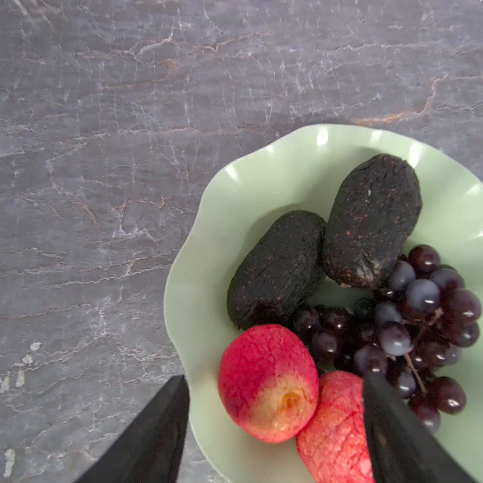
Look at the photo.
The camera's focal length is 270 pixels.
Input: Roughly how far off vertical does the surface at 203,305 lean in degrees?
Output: 44 deg
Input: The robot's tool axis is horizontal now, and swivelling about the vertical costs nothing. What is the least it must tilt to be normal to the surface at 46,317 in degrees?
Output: 90 deg
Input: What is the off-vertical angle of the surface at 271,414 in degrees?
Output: 73 deg
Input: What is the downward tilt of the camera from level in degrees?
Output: 76 deg
